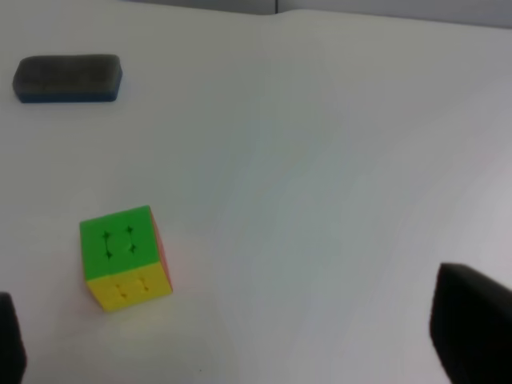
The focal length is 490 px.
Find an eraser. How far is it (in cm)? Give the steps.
Location: (67, 78)
Opposite edges: (13, 80), (121, 77)
Size in pixels = √((121 − 13)² + (80 − 77)²) = 108 px
Actual size ≈ 11.6 cm
Distance from the camera = focal length × actual size / size in pixels = 490 × 11.6 / 108 = 52.6 cm
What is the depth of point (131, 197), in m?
0.457
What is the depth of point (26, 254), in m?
0.423
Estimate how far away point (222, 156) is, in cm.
48.5
